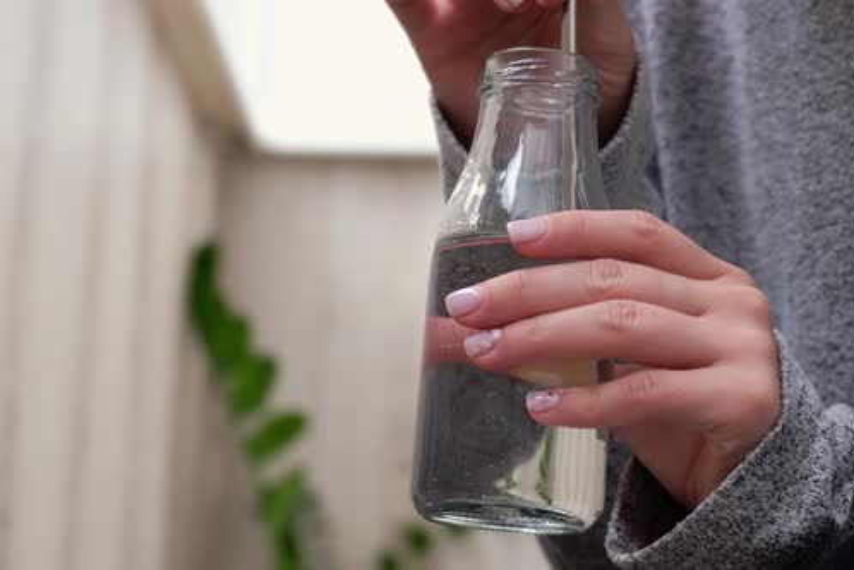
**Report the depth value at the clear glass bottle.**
approx. 53.8 cm

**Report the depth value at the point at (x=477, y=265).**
approx. 53.6 cm

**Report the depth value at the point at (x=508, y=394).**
approx. 53.0 cm

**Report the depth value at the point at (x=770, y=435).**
approx. 54.1 cm

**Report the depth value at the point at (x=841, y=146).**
approx. 76.7 cm

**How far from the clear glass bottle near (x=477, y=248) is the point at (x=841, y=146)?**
approx. 28.5 cm

